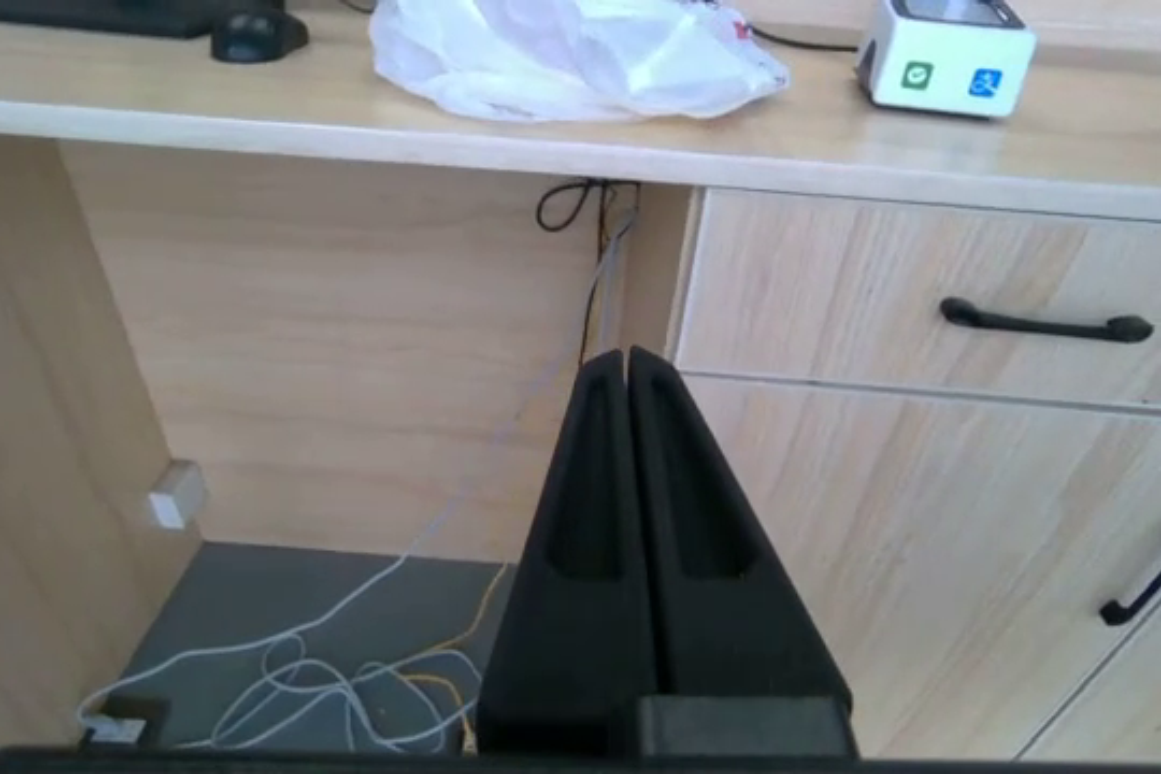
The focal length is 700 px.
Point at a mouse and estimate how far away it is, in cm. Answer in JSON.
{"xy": [259, 35], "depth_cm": 50.4}
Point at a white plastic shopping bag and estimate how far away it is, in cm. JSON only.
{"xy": [517, 61], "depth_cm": 39.7}
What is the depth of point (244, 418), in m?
1.136
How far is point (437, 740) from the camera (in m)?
1.047
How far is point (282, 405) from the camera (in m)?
1.114
